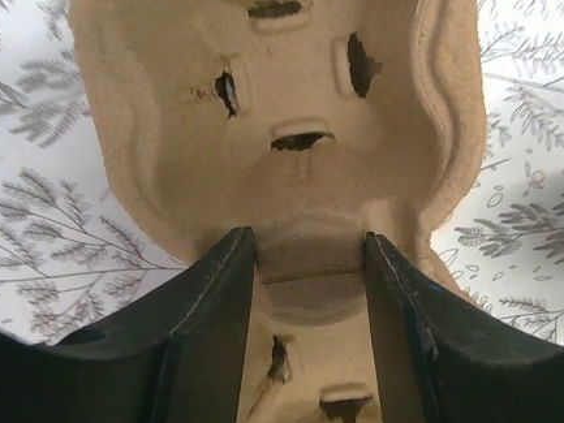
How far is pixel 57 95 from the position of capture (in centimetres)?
22.9

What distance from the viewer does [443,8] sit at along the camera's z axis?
123 millimetres

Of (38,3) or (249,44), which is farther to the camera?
(38,3)

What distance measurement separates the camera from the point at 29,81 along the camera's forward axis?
0.745 feet

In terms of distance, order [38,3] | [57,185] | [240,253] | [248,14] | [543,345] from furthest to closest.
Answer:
[57,185]
[38,3]
[248,14]
[240,253]
[543,345]

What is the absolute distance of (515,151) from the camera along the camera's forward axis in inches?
9.30

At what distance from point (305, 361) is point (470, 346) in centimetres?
14.8

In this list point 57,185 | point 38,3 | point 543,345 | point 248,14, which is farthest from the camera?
point 57,185

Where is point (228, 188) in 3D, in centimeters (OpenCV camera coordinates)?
(-1.7, -0.8, 16.9)

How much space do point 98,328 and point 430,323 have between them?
0.171ft

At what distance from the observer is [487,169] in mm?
239

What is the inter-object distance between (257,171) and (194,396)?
3.96 inches

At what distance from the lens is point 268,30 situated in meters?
0.162

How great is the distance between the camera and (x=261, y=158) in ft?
0.576

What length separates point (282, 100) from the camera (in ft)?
0.561

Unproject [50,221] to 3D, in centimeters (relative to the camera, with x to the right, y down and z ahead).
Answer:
(-10.8, 0.5, 24.6)

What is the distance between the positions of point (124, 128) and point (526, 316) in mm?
222

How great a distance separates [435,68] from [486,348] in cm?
8.3

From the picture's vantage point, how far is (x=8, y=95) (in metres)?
0.229

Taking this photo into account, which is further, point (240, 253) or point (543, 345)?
point (240, 253)

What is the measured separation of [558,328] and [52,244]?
0.847 feet

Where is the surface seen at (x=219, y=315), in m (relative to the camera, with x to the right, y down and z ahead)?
(-0.012, 0.020, 0.099)

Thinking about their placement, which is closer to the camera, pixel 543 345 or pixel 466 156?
pixel 543 345
